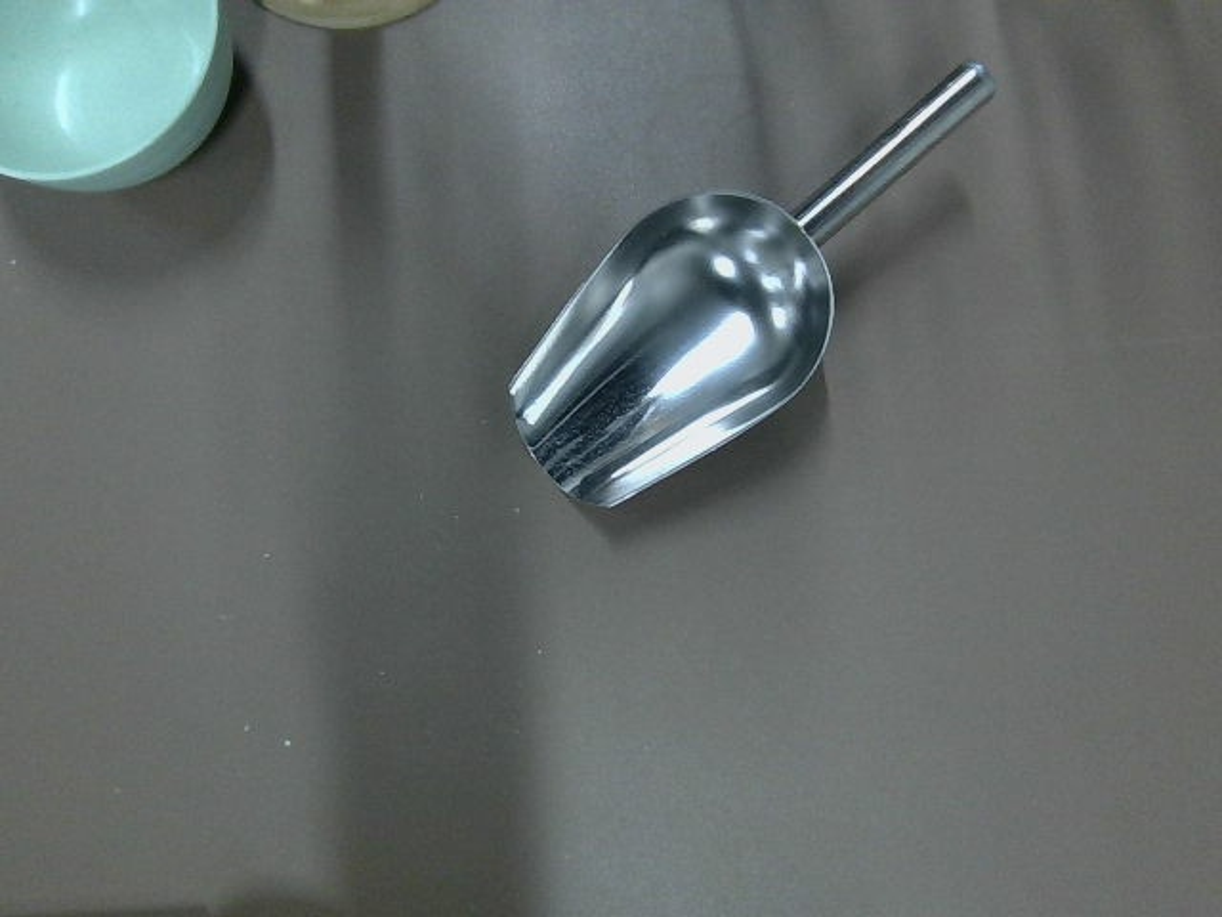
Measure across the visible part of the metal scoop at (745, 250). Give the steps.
True span ≈ 7.9 cm
Opposite edges: (692, 197), (830, 335)
Span in the image = √((830 − 692)² + (335 − 197)²) = 195 px
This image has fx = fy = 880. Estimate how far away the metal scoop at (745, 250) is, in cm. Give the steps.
Distance = focal length × true span ÷ span in the image = 880 × 7.9 ÷ 195 = 35.7 cm
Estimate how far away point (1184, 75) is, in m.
0.40
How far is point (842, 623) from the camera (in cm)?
38.0
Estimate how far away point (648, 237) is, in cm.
36.3
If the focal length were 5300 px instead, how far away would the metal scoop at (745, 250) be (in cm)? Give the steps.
Distance = focal length × true span ÷ span in the image = 5300 × 7.9 ÷ 195 = 214.7 cm
